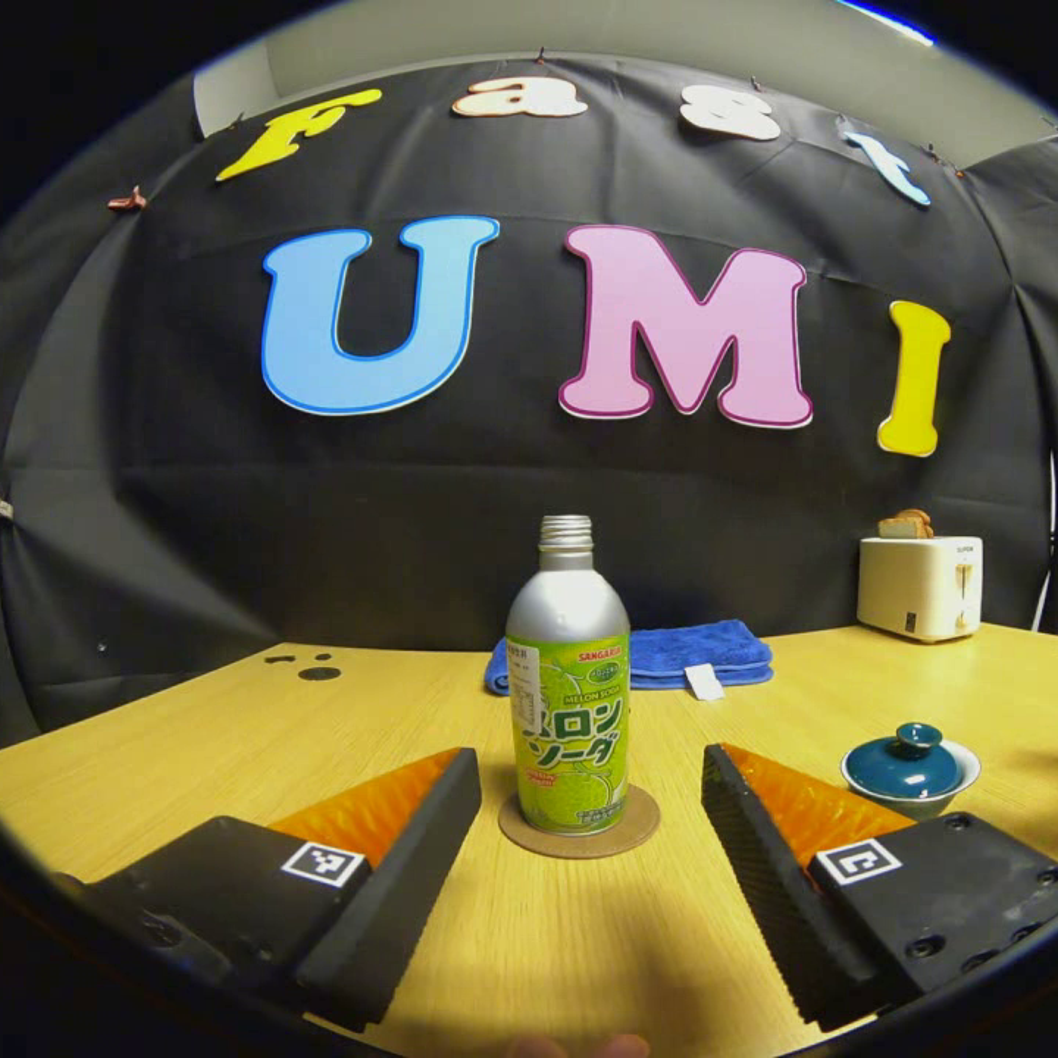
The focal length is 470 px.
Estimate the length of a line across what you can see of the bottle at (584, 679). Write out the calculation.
Actual size ≈ 5.9 cm
Endpoints: (509, 679), (629, 679)
Size in pixels = 629 − 509 = 120 px
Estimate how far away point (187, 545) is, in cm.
48.3
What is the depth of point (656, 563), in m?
0.586
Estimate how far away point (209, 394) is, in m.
0.468
